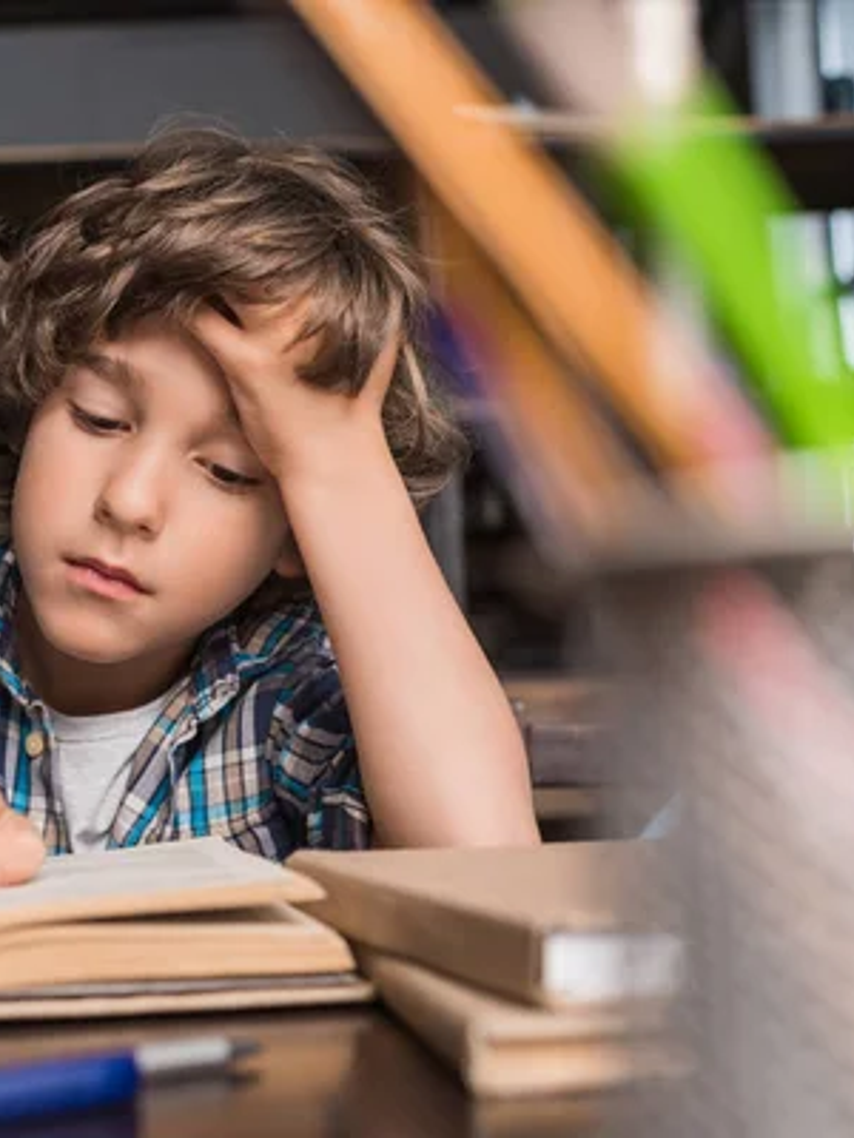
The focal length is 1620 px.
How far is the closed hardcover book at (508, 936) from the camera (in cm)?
35.6
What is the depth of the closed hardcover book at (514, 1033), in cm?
32.4
